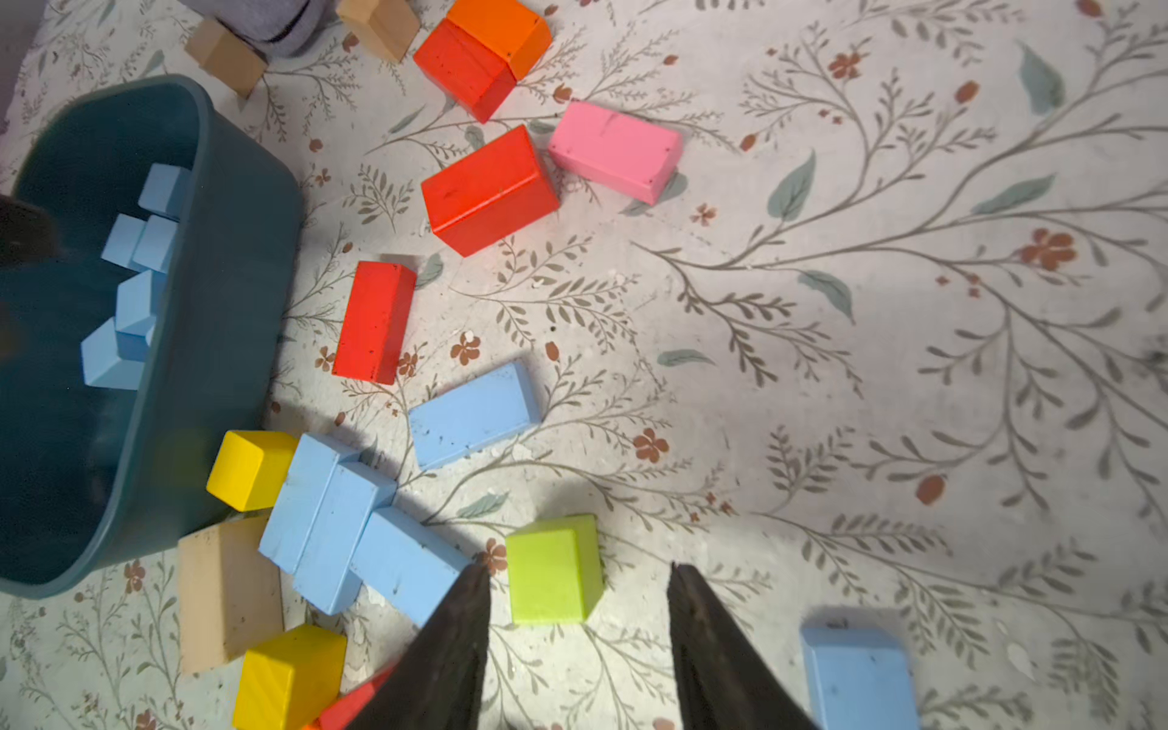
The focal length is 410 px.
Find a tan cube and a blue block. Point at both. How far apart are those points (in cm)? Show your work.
Tan cube: pixel (229, 581), depth: about 20.0 cm
Blue block: pixel (488, 409), depth: about 18.9 cm
Gap in the image plane: about 15.3 cm
Depth gap = 20.0 - 18.9 = 1.1 cm
Straight-line distance = sqrt(gap in the image plane^2 + depth gap^2) = sqrt(15.3^2 + 1.1^2) = 15.3 cm
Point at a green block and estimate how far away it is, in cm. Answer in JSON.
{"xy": [553, 551], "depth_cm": 15.5}
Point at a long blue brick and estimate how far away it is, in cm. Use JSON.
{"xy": [359, 490], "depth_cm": 20.1}
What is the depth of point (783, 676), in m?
0.153
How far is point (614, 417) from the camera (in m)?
0.187
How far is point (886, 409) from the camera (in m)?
0.158
